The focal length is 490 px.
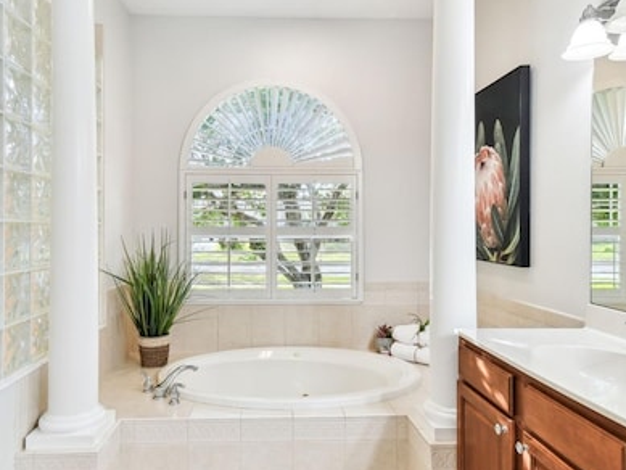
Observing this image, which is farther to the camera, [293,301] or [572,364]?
[293,301]

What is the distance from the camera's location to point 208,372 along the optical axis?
2.95m

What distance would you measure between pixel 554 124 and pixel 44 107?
2298mm

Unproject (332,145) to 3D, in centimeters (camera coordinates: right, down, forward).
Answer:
(12, -62, 343)

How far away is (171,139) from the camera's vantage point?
3286 millimetres

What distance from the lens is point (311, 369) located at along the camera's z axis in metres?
3.13

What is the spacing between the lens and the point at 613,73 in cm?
196

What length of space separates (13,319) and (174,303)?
113 cm

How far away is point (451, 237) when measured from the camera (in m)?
2.04

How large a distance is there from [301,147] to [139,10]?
1.41 meters

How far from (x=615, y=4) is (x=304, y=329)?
2384 mm

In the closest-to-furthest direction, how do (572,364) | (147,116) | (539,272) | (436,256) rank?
(572,364), (436,256), (539,272), (147,116)

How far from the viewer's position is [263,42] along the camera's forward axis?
3.34 metres

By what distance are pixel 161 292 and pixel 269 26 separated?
1.93 meters

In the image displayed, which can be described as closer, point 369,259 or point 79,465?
point 79,465

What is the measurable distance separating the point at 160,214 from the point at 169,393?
1335 millimetres

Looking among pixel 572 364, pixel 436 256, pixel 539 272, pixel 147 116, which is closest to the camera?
pixel 572 364

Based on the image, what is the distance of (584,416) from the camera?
124 cm

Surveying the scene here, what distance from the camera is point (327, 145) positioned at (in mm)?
3428

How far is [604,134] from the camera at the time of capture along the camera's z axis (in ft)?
6.60

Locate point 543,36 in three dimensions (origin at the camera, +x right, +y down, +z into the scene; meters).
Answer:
(1.08, -0.95, 2.44)

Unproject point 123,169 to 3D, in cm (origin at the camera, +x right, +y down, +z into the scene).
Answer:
(-122, -42, 303)

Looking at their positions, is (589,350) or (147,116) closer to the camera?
(589,350)
